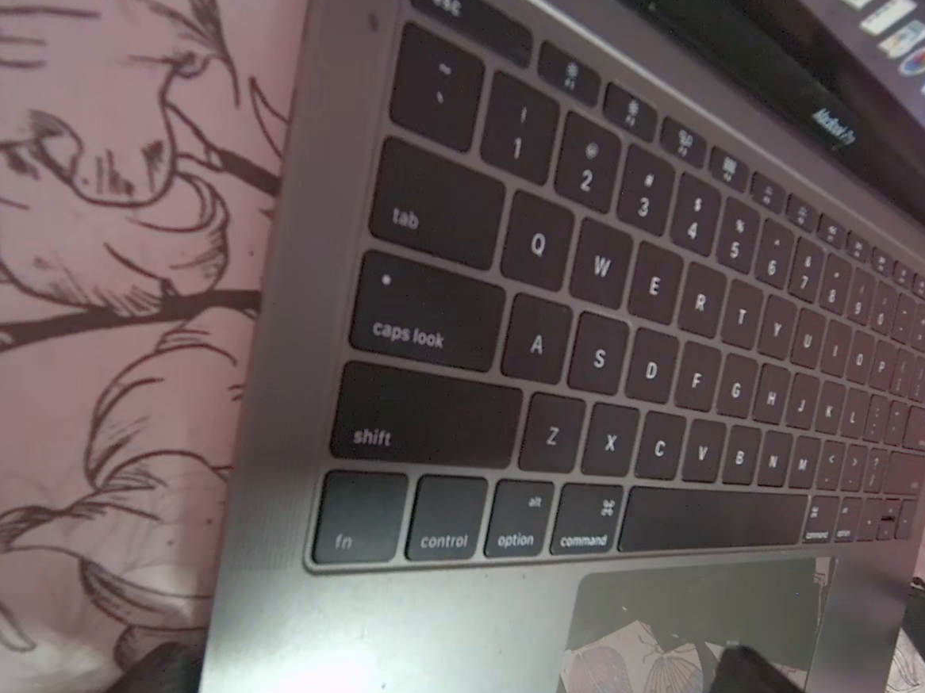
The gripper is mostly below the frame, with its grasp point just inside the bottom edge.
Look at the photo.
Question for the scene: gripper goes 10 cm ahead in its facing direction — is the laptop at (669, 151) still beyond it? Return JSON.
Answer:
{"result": false}
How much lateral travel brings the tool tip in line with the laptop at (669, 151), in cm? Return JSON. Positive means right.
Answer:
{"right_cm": 4.8}
